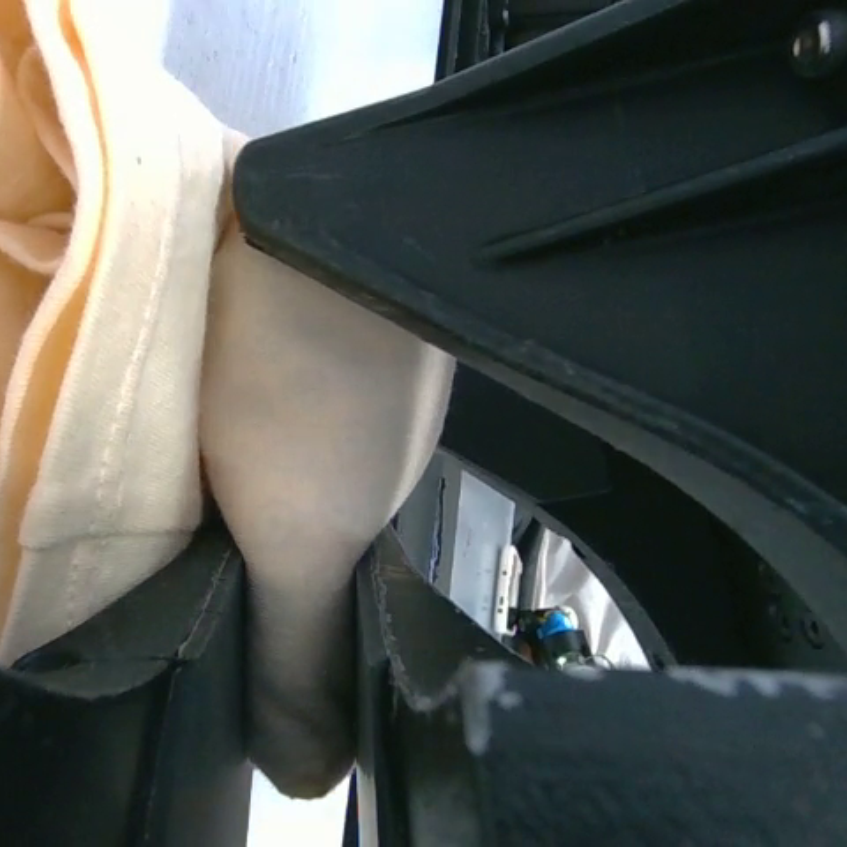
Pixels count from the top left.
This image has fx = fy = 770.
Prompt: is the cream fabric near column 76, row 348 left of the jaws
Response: yes

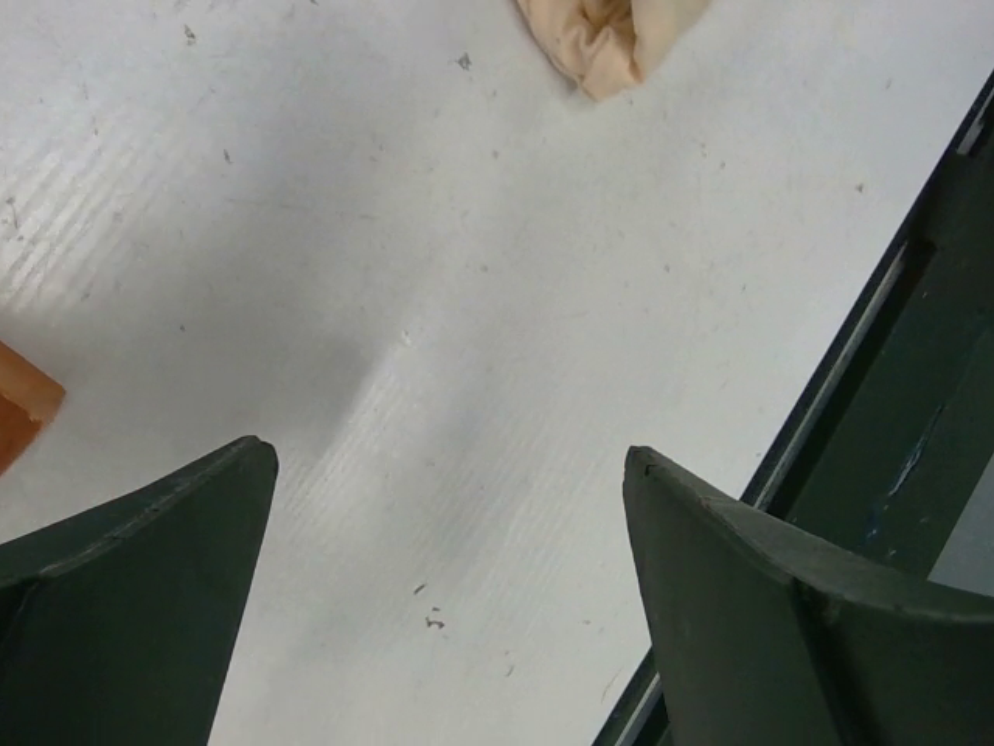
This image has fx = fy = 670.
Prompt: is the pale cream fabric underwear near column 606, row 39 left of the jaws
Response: no

